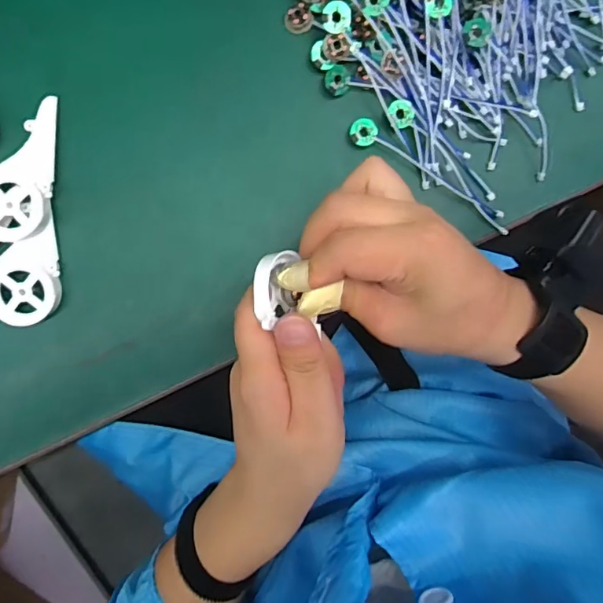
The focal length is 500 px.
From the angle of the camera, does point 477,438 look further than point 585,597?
Yes

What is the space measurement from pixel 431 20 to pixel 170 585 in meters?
0.40

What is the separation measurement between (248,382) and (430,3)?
25.2 cm

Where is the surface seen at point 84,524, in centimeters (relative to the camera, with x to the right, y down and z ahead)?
(-48.2, 49.7, 110.6)

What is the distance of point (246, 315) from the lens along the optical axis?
26.2cm

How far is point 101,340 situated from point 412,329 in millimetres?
211

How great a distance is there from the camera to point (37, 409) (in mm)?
344

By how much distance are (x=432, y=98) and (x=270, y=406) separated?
8.74 inches

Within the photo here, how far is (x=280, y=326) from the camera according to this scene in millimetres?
249

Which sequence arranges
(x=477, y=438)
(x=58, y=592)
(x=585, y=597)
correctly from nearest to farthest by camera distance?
(x=585, y=597) < (x=477, y=438) < (x=58, y=592)

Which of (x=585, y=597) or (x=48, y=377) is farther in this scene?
(x=48, y=377)

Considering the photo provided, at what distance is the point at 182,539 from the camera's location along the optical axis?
0.32 metres

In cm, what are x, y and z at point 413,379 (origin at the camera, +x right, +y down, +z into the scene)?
(10.5, 7.3, 46.9)

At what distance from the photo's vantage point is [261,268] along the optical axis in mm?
263

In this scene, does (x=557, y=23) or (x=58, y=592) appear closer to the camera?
(x=557, y=23)

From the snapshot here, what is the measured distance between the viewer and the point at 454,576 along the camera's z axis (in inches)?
11.68

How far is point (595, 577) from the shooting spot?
0.25 metres

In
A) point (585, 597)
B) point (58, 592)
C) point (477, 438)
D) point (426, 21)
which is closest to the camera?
point (585, 597)

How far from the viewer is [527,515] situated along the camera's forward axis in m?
0.28

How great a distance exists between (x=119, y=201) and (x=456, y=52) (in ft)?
0.79

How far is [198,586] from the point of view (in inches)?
12.01

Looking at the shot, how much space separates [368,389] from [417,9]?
0.31 meters

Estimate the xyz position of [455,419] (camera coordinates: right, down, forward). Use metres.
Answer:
(0.137, 0.105, 0.443)
